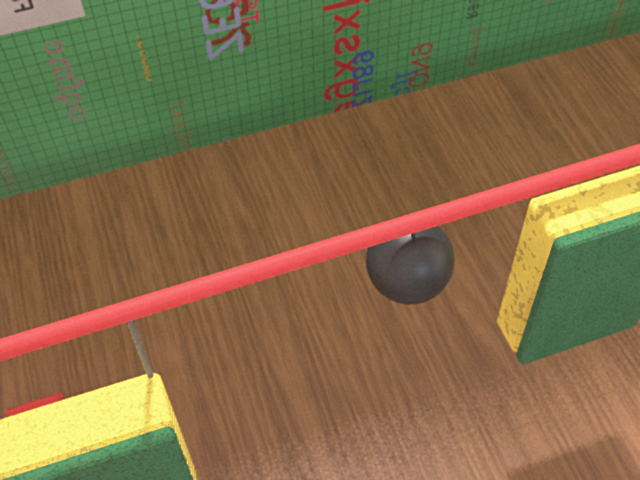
distance from camera to the sponge seen at 575,268 (mm): 349
camera depth of the ball seen at 412,266 (mm): 331
depth to the spot at 95,323 (mm): 301
